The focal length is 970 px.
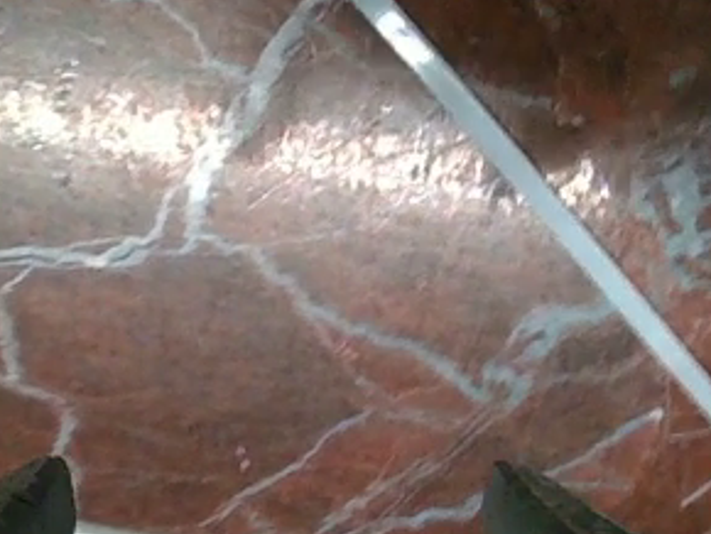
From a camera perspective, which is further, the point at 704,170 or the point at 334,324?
the point at 334,324

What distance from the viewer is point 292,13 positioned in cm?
17.4

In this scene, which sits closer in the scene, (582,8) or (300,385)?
(582,8)

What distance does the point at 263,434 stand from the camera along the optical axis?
0.223 meters

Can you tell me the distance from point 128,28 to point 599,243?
97mm

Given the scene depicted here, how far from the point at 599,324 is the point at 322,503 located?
8.1 cm

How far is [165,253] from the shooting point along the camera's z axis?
7.91 inches

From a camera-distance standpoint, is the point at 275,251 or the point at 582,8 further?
the point at 275,251

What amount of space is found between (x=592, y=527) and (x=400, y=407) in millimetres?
106

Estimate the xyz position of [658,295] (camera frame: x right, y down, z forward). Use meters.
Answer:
(0.059, 0.006, 0.194)

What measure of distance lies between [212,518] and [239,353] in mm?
53

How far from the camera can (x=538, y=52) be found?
173 mm

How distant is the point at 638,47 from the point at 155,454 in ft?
0.459

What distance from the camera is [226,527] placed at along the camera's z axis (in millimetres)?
240

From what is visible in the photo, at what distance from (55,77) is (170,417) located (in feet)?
0.273

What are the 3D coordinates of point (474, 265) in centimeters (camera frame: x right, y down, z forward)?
(2.3, 0.0, 19.5)

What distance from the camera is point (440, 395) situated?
0.695 feet

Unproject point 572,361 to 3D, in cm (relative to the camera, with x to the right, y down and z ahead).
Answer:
(4.5, 2.0, 20.4)

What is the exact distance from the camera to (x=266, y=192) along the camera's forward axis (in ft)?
0.629

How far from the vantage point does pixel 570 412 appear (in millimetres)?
210

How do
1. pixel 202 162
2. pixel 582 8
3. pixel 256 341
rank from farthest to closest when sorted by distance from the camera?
1. pixel 256 341
2. pixel 202 162
3. pixel 582 8

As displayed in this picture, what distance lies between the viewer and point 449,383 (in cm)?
21.0

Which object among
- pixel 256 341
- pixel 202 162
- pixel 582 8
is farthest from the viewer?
pixel 256 341
